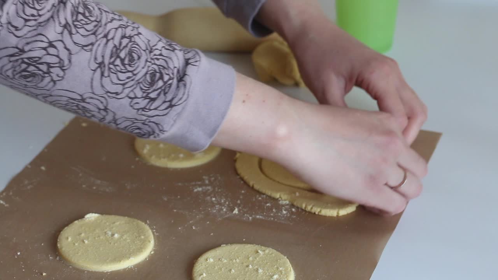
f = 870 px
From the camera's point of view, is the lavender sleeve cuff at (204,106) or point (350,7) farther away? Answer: My answer is point (350,7).
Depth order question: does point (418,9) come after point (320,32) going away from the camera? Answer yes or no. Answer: Yes.
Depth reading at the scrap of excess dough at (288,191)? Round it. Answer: Its depth is about 84 cm.
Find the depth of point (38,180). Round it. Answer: About 87 cm from the camera.
